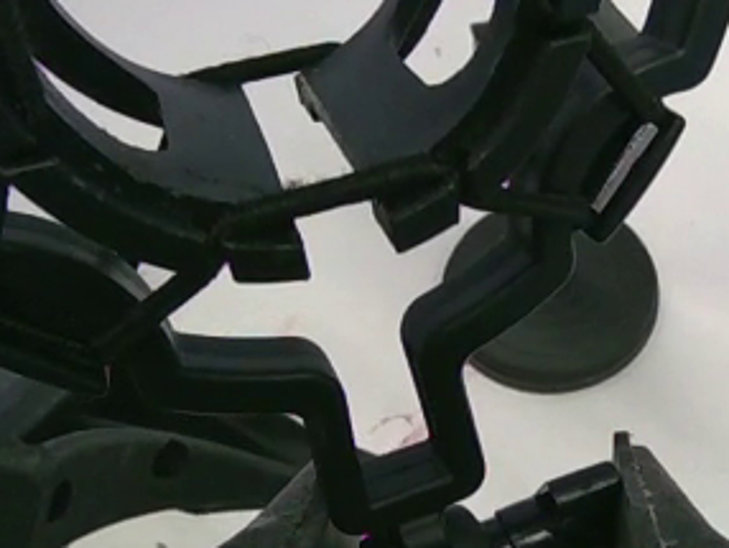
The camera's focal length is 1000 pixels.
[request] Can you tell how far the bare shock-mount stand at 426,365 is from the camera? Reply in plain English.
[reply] I'd say 11.2 centimeters.
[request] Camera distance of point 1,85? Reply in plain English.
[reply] That's 9.4 centimeters.
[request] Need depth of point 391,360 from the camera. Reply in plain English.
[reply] Approximately 50.4 centimeters.
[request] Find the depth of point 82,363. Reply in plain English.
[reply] About 10.1 centimeters from the camera.
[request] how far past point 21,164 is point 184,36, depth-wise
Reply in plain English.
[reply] That's about 56.2 centimeters.
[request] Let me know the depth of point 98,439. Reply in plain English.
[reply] 19.6 centimeters, roughly.
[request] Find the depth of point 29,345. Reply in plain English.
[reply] 10.0 centimeters, roughly.
